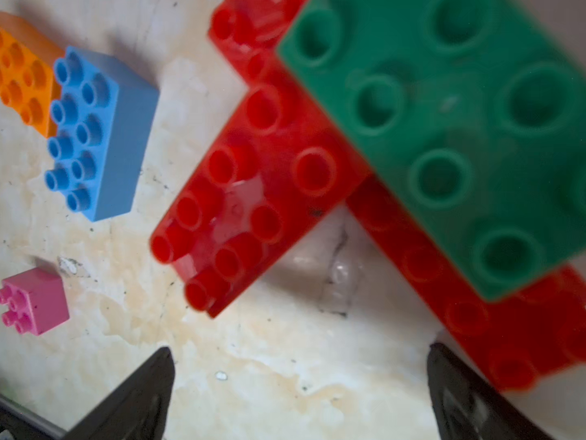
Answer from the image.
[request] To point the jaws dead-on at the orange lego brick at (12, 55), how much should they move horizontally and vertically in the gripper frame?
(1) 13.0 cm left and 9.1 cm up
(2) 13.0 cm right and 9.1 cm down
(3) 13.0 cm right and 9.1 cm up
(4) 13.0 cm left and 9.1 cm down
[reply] 1
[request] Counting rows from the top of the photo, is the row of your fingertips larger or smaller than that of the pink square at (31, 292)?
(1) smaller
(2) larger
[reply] 2
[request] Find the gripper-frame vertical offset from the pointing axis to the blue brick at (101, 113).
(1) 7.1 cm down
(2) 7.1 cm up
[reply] 2
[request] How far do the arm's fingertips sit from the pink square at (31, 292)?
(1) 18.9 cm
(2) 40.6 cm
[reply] 1
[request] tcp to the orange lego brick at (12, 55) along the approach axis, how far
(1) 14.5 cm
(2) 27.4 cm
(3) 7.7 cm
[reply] 3
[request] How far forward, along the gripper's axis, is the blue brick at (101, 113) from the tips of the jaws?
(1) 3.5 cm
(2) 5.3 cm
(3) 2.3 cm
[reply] 2
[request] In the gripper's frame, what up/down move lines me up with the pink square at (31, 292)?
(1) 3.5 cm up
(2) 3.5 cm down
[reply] 2
